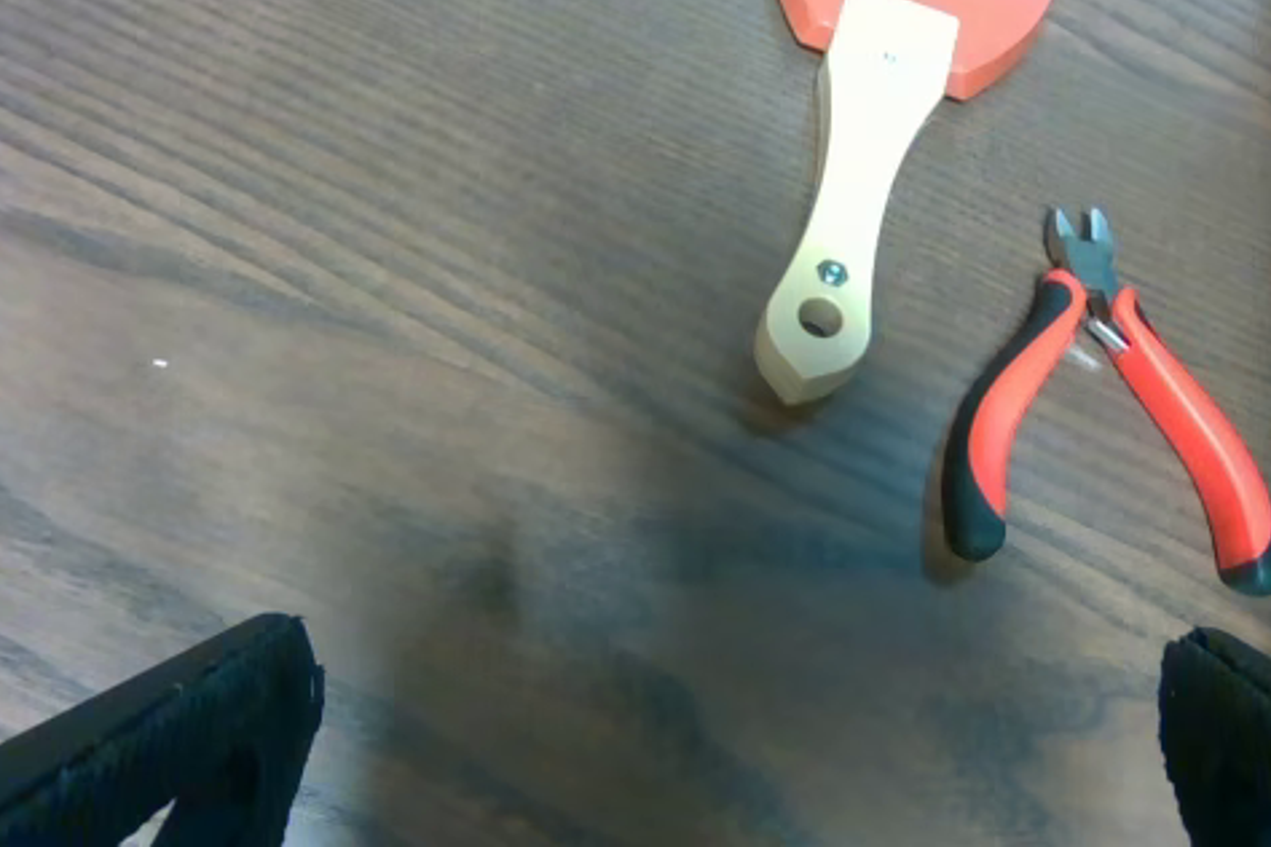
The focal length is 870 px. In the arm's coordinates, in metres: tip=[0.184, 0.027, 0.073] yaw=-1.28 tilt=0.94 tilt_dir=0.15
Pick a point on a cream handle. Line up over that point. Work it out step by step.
Cream handle: at (894, 38)
Where the gripper would land: (657, 735)
Offset right in the picture ≈ 0.053 m
Offset up in the picture ≈ 0.178 m
Picture right, in the arm's axes = (cos(yaw), sin(yaw)) = (cos(-1.28), sin(-1.28)) = (0.287, -0.958)
Picture up, in the arm's axes = (-sin(yaw), cos(yaw)) = (0.958, 0.287)
Move = offset right * picture right + offset up * picture up = 0.053 * (0.287, -0.958) + 0.178 * (0.958, 0.287) = (0.186, 0.000) m
Goal = tip + move = (0.184, 0.027) + (0.186, 0.000) = (0.370, 0.027) m
Length of the move = sqrt(0.186^2 + 0.000^2) = 0.186 m
Lined up before the move (within 0.02 m)? 0.186 >= 0.02, so no
